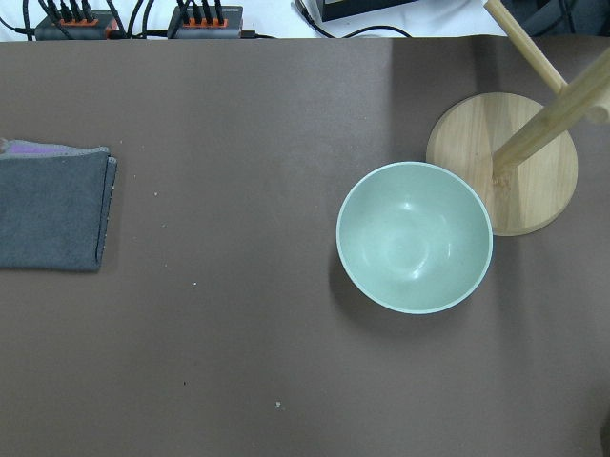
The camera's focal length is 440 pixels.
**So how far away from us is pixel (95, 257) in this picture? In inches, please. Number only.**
16.8

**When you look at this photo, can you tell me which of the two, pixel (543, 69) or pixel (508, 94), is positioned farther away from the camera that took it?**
pixel (508, 94)

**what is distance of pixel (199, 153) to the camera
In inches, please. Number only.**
18.1

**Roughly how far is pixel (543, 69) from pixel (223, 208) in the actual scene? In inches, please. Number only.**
11.8

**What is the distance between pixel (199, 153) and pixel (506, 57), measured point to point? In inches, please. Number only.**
13.7

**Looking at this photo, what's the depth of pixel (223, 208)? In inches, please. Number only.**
17.6

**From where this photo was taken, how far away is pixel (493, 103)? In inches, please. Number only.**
17.9

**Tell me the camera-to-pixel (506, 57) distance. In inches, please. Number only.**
18.8

